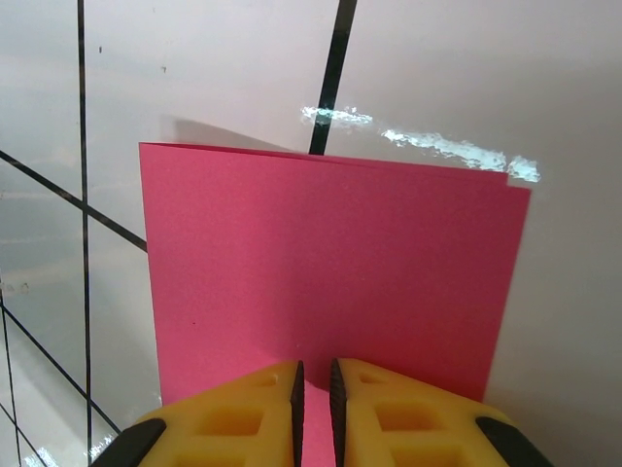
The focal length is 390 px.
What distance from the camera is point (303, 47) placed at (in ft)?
0.266

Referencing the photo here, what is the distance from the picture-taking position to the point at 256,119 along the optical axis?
9.2cm

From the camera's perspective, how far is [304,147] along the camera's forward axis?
86 mm

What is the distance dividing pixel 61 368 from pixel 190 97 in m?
0.173

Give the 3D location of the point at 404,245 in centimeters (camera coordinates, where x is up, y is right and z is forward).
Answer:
(-0.2, 1.9, 7.6)

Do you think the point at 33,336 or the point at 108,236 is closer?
the point at 108,236

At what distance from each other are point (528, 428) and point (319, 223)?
0.057 m

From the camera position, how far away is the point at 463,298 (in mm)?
72

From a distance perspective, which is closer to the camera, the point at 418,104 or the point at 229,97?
the point at 418,104

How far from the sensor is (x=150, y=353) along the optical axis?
144mm

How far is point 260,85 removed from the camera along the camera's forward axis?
0.293ft

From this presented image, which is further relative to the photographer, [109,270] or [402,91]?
[109,270]

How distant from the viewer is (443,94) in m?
0.067

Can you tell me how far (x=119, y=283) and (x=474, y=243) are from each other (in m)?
0.130

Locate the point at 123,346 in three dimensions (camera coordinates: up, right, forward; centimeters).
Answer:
(-4.4, -7.6, 15.4)

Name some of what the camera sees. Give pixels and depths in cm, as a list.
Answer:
- sheet (330, 263): 8.5 cm

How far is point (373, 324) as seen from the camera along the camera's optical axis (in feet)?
0.273
